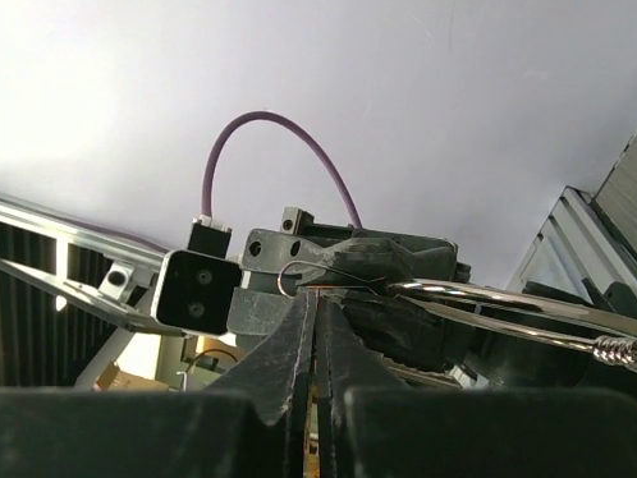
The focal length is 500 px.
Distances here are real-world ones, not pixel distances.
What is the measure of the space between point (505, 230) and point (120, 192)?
0.565 m

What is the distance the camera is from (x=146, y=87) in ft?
2.176

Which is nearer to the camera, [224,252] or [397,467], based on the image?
[397,467]

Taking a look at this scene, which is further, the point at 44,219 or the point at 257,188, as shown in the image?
the point at 44,219

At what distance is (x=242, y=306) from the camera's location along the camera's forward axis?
0.792 feet

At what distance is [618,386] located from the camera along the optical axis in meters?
0.370

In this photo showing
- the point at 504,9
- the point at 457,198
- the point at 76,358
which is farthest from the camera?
the point at 76,358

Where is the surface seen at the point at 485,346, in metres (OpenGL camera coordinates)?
(0.128, -0.083, -0.379)

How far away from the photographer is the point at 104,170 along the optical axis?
2.412 ft

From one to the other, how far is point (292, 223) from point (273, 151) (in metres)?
0.442

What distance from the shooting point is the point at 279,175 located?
2.316 feet

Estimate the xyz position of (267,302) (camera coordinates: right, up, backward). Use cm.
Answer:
(-2.3, -2.9, -23.0)

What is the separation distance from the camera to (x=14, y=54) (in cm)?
66.2

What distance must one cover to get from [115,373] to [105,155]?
13.689ft

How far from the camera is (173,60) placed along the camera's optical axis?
64.0cm

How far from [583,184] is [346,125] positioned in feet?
1.050

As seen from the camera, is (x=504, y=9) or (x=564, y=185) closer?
(x=504, y=9)

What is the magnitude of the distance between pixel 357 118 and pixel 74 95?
382 millimetres

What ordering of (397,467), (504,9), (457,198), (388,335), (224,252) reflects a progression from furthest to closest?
(457,198), (504,9), (224,252), (388,335), (397,467)

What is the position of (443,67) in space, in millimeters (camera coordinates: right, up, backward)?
(150, 207, -605)

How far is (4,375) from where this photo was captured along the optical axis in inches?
138.84

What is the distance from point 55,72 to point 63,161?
0.131 metres

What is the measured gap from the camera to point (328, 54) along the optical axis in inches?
24.19
